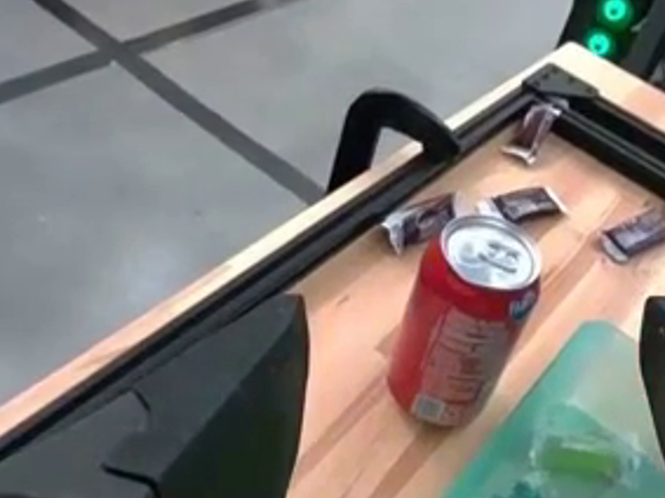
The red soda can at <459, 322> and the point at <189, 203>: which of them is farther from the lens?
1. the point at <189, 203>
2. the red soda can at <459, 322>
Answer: 1. the point at <189, 203>
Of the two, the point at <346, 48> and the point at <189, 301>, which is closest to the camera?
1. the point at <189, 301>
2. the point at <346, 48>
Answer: 1. the point at <189, 301>
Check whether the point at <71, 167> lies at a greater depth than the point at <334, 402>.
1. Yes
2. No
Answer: 1. Yes
